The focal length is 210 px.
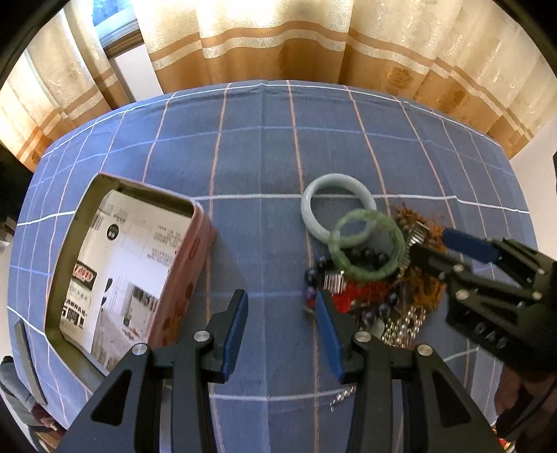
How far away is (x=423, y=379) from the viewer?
1.92 inches

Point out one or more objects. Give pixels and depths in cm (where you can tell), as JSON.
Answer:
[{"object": "open pink tin box", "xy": [128, 274], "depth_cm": 17.1}, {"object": "green bangle", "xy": [368, 250]}, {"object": "pale jade bangle", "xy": [335, 202]}, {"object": "dark flat strip", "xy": [30, 362]}, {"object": "blue checked tablecloth", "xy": [272, 166], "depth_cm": 20.9}]

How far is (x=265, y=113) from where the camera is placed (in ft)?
0.757

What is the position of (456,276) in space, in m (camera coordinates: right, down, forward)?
(0.101, 0.021, 0.091)

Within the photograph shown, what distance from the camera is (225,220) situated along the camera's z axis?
0.191 meters

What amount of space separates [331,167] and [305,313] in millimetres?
147

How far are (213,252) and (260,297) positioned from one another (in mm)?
57

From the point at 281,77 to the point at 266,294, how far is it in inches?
25.13

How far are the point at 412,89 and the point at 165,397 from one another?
873 mm

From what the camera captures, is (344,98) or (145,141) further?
(344,98)

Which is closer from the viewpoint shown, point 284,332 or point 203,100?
point 284,332

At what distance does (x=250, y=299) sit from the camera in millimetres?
170

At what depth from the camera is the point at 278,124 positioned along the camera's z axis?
0.742ft

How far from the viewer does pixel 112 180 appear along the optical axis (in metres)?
0.167

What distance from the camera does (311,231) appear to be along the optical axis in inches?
7.25

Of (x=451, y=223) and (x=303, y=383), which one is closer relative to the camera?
(x=303, y=383)

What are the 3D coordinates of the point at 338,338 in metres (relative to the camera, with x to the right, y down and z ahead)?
(0.023, 0.039, 0.077)

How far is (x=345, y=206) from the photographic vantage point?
0.199 metres
